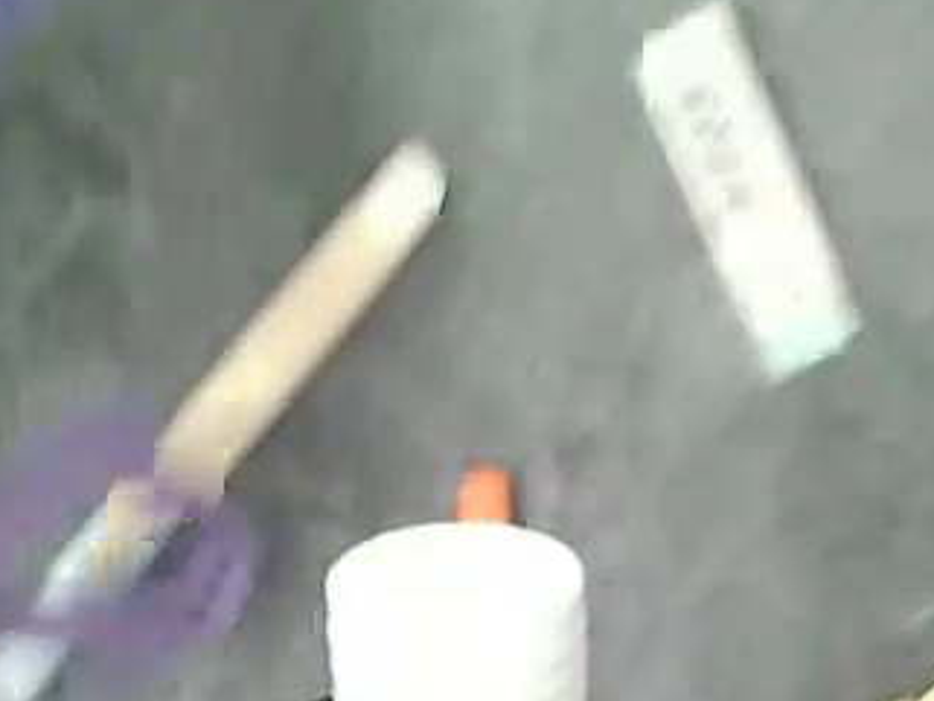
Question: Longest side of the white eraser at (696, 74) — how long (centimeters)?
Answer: It's 6.6 cm long.

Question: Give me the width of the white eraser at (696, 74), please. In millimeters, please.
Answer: Probably around 22 mm.

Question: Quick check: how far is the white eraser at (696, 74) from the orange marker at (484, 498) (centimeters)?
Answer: That's roughly 8.7 cm.

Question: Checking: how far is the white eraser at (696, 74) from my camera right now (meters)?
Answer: Its depth is about 0.240 m.

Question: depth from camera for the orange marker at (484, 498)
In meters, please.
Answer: Close to 0.246 m.

